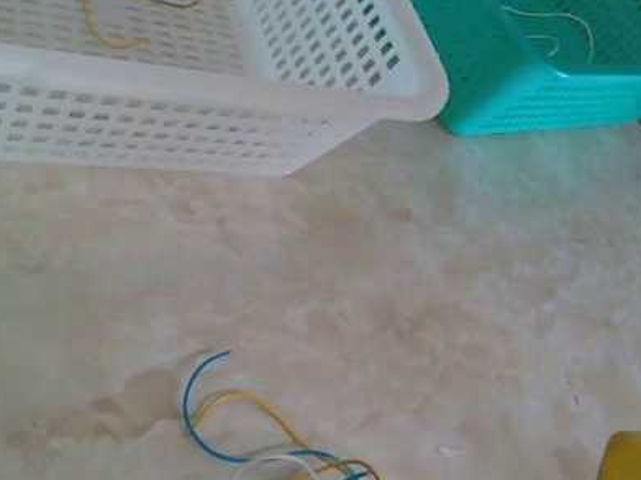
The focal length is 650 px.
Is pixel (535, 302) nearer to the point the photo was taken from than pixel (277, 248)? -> nope
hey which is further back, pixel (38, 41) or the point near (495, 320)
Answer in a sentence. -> Of pixel (38, 41) and the point near (495, 320), the one sitting further away is the point near (495, 320).
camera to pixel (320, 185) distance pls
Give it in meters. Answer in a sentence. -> The z-distance from the camera to pixel (320, 185) is 0.400 meters.
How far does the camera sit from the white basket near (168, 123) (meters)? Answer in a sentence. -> The camera sees the white basket near (168, 123) at a depth of 0.279 meters.
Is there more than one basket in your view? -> Yes, there are two.
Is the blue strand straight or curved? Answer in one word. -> Curved
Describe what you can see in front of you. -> Two plastic baskets, one white and one teal green, sit at the top of a beige, marble-patterned surface, each with some thin wire-like strands inside. Nearer to me, a loose bunch of blue, yellow and white strands lies on the surface. A yellow object pokes in at the bottom right corner.
